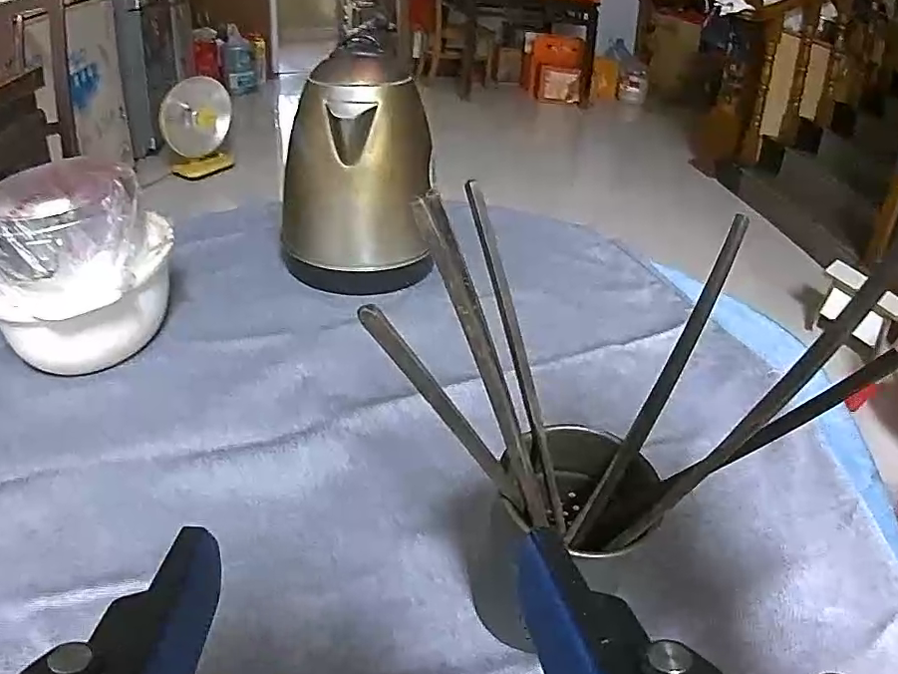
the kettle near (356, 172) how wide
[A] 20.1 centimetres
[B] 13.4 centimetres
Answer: B
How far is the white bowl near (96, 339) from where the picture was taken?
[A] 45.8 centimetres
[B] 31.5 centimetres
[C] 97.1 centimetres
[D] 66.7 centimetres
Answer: A
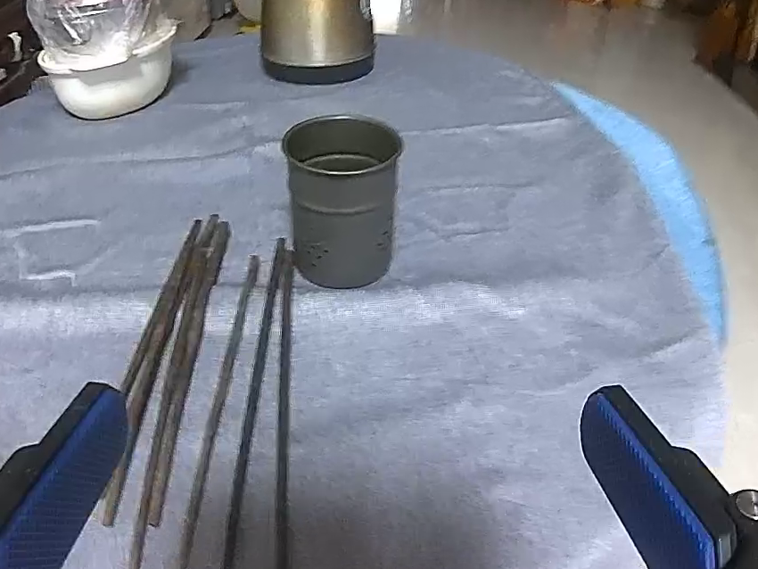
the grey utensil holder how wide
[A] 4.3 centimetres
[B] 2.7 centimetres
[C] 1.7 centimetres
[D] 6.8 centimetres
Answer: D
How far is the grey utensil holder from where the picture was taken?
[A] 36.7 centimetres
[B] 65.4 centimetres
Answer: A
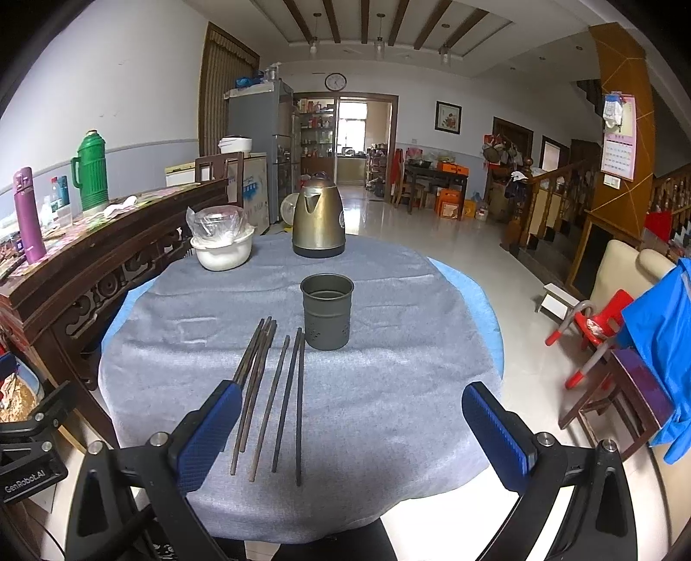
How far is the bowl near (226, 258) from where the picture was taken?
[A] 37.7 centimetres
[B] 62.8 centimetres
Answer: B
